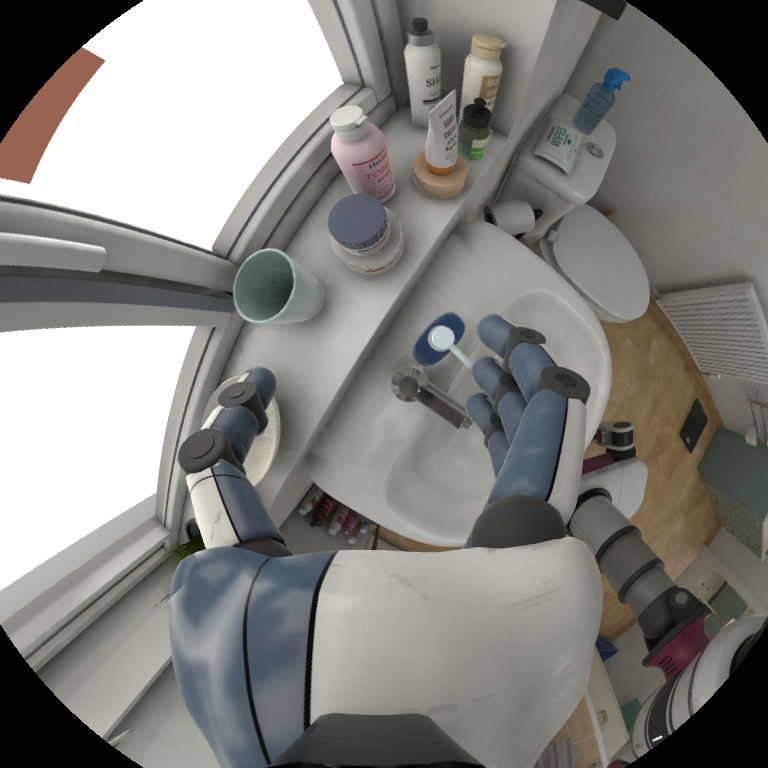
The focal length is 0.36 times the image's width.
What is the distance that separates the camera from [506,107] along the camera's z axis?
20.0 cm

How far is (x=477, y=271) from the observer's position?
37.9 centimetres

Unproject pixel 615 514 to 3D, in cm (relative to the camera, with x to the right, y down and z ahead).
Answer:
(64.8, 36.6, 50.7)

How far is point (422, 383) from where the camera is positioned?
0.33 m

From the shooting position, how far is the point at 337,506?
1.23m

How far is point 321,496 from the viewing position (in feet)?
4.04

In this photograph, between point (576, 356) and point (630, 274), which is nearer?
point (576, 356)

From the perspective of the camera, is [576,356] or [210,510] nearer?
[210,510]

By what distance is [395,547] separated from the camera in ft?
4.56

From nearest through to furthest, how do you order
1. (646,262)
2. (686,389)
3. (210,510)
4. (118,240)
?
(210,510) < (118,240) < (646,262) < (686,389)

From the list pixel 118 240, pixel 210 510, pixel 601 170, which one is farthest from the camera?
pixel 601 170

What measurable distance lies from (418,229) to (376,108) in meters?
0.21

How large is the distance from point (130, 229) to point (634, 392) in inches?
72.90

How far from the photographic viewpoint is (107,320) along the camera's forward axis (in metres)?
0.14

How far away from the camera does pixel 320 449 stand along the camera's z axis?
460 millimetres

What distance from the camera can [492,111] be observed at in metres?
0.22

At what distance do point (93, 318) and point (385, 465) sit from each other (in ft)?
1.45

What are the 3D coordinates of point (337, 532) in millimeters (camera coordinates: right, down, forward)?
(-210, 670, 1095)

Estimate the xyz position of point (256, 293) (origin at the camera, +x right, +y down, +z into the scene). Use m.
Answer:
(-0.148, -0.105, 0.282)

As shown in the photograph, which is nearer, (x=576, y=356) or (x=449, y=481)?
(x=576, y=356)

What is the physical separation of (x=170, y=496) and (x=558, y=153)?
3.429 ft

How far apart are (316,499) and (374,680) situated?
1234 millimetres

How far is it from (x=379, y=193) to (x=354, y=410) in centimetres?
32.2
